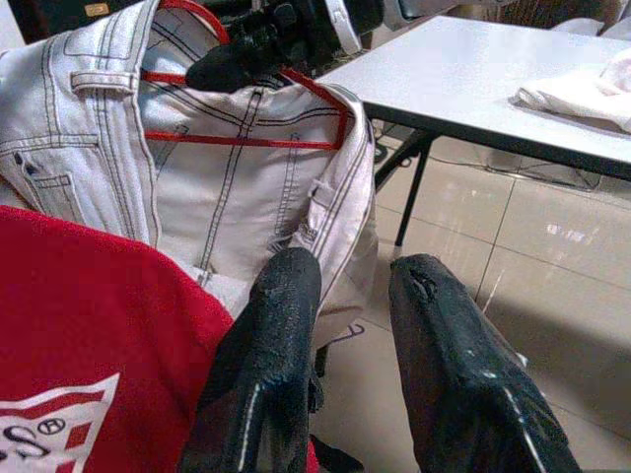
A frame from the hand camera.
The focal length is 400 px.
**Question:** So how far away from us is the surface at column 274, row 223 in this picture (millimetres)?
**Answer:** 391 mm from the camera.

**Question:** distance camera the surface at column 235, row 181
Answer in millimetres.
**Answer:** 370 mm from the camera.

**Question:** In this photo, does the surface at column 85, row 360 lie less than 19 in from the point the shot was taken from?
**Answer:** Yes.

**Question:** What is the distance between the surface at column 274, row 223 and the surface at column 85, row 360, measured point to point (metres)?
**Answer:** 0.219 m

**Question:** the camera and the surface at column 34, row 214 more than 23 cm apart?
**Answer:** No.

